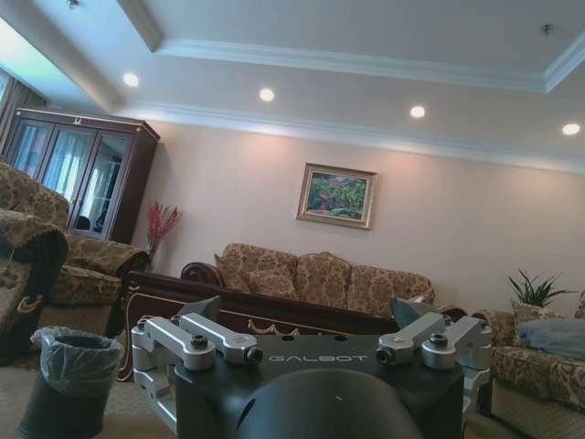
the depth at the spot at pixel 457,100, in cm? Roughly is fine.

around 322 cm

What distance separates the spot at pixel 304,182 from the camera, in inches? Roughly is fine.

around 156 in

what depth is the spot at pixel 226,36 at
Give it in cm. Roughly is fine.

around 313 cm

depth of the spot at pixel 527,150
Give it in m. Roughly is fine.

around 3.83 m

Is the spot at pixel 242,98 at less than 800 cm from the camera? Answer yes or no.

yes

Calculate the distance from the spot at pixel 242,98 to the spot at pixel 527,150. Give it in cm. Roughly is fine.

around 314 cm

